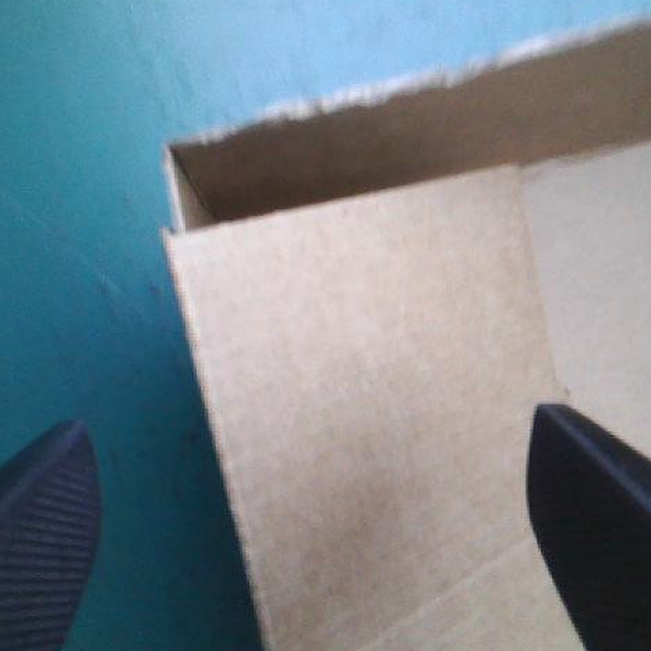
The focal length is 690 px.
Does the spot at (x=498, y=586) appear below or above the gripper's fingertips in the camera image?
below
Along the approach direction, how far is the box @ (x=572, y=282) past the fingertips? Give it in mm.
118
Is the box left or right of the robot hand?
right
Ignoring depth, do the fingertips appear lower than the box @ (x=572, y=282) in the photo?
yes
